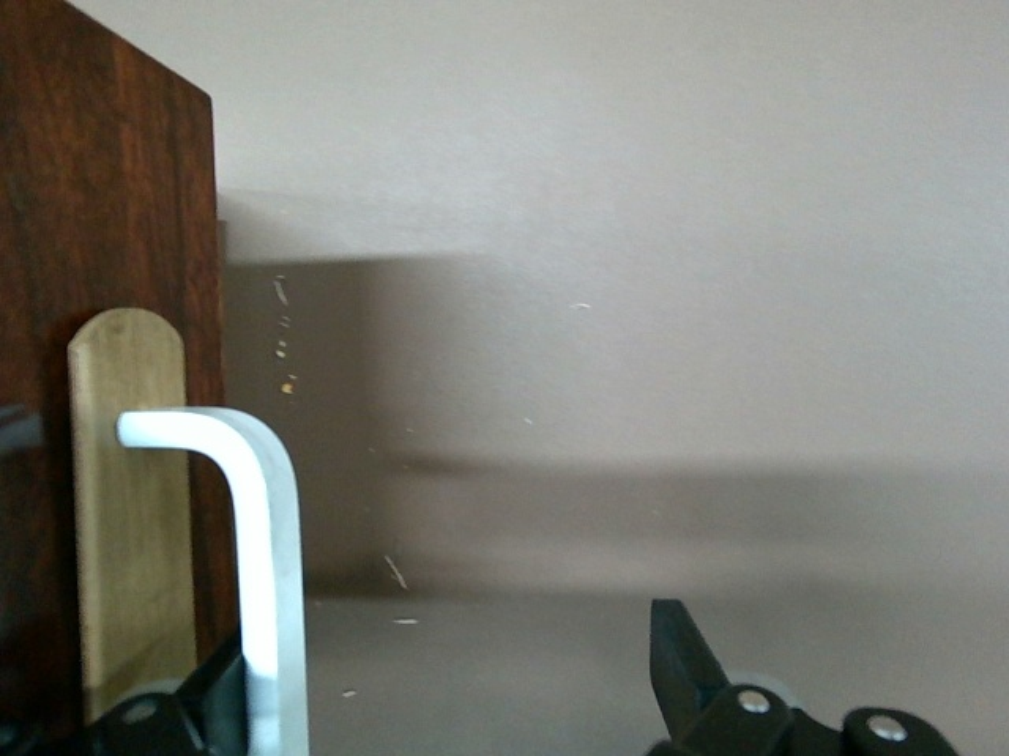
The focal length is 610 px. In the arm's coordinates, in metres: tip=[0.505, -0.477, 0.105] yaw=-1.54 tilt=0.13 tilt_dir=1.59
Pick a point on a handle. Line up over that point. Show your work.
Handle: pixel (260, 552)
Where the gripper would land: (519, 499)
Offset right in the image ~ -0.032 m
Offset up in the image ~ 0.034 m (measured parallel to the ground, though from here the point appears below the landing spot)
Image right, in the arm's axes = (cos(yaw), sin(yaw)) = (cos(-1.54), sin(-1.54)) = (0.031, -1.000)
Image up, in the arm's axes = (-sin(yaw), cos(yaw)) = (1.000, 0.031)
Move = offset right * image right + offset up * image up = -0.032 * (0.031, -1.000) + 0.034 * (1.000, 0.031) = (0.033, 0.033) m
New position = tip + move = (0.505, -0.477) + (0.033, 0.033) = (0.538, -0.444) m
Length of the move = sqrt(0.033**2 + 0.033**2) = 0.047 m
Lined up before moving (within 0.02 m)? 0.047 >= 0.02, so no
